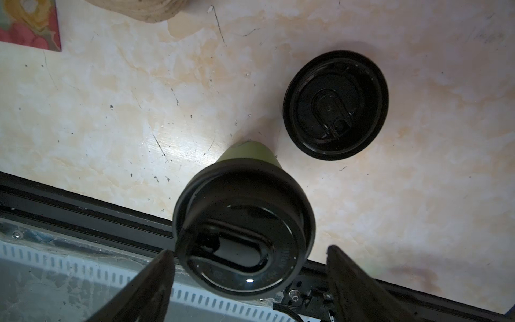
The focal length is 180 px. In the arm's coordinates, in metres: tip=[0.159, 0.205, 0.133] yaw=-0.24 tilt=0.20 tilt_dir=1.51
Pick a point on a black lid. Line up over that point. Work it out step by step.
Black lid: pixel (242, 237)
Going straight down, the gripper lands at: (252, 250)
Offset right in the image ≈ -0.006 m
Offset up in the image ≈ 0.007 m
Image right, in the arm's axes = (cos(yaw), sin(yaw)) = (cos(-0.24), sin(-0.24)) = (0.971, -0.238)
Image up, in the arm's axes = (-sin(yaw), cos(yaw)) = (0.238, 0.971)
Move = offset right × image right + offset up × image up = -0.006 × (0.971, -0.238) + 0.007 × (0.238, 0.971) = (-0.004, 0.008) m
Target = tip + move = (0.159, 0.205) + (-0.004, 0.008) = (0.155, 0.213) m
Distance to move = √((-0.004)² + 0.008²) = 0.009 m
Lined up to begin with (within 0.02 m)? 0.009 < 0.02, so yes
